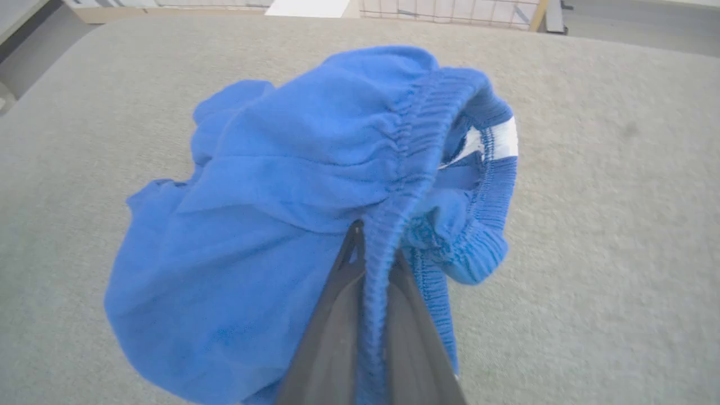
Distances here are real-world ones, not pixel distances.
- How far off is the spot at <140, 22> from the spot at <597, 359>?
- ~618 mm
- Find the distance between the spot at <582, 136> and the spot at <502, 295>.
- ~135 mm
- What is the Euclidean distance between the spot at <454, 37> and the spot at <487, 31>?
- ~35 mm
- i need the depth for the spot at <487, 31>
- ~277 mm
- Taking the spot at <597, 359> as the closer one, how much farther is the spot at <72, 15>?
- ~1140 mm
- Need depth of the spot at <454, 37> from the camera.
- ~276 mm
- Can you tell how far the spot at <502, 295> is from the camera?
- ~160 mm
